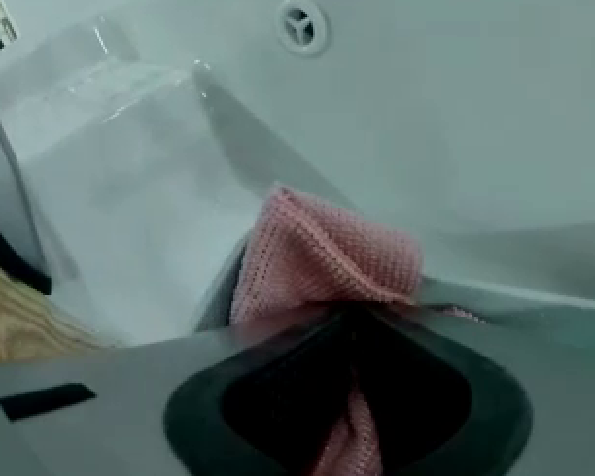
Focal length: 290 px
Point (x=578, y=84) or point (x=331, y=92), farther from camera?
point (x=331, y=92)
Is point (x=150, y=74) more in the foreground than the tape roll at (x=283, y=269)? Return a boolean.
Tape roll not found.
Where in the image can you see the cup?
Cup not found.
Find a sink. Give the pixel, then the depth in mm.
(x=578, y=35), 42 millimetres
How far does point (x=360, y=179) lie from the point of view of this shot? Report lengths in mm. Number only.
147
